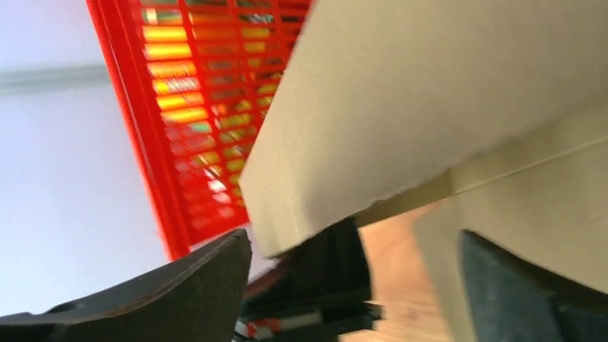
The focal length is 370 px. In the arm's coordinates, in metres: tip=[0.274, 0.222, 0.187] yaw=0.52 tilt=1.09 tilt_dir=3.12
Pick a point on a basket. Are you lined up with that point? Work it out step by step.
Basket: at (197, 47)
Spot straight below the gripper: (586, 167)
Offset right in the image ≈ -0.306 m
Offset up in the image ≈ 0.070 m
Image right, in the arm's axes = (cos(yaw), sin(yaw)) = (cos(0.52), sin(0.52)) = (0.868, 0.497)
Image up, in the arm's axes = (-sin(yaw), cos(yaw)) = (-0.497, 0.868)
Move = offset right · image right + offset up · image up = -0.306 · (0.868, 0.497) + 0.070 · (-0.497, 0.868) = (-0.300, -0.091) m
Goal = tip + move = (0.274, 0.222) + (-0.300, -0.091) = (-0.026, 0.131) m
Distance to move = √((-0.300)² + (-0.091)²) = 0.313 m
Lined up (within 0.02 m)? 0.313 ≥ 0.02, so no
